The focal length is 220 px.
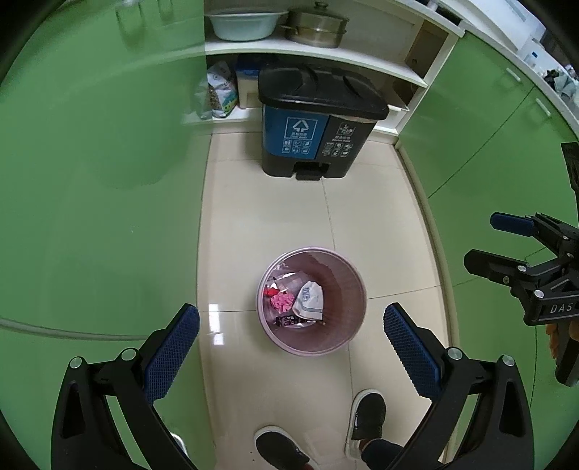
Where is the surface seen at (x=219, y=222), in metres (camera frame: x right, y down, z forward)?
(-0.253, -0.080, 0.749)

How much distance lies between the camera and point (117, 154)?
0.19 m

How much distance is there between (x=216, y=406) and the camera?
1.727ft

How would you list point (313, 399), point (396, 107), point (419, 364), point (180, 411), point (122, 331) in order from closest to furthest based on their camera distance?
point (419, 364) → point (122, 331) → point (180, 411) → point (313, 399) → point (396, 107)

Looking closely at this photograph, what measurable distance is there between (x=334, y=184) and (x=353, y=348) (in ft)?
2.06

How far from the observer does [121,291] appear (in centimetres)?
21.4

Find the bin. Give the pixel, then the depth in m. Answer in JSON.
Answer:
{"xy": [353, 318], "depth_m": 0.431}

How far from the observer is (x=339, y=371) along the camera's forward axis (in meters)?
0.62

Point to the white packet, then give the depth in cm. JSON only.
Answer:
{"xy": [309, 298], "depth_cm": 54.4}

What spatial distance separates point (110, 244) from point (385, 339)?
0.79 metres

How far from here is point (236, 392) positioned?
0.56 metres

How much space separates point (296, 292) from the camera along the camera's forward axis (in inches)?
22.77

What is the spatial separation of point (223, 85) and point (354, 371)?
1162 mm

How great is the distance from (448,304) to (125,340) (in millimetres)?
1006

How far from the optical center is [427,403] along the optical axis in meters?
0.59

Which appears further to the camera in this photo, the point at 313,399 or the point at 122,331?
the point at 313,399

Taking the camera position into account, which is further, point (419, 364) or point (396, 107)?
point (396, 107)

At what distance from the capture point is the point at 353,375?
618 mm

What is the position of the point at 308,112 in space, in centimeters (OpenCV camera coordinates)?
(4.7, -37.8, 55.1)
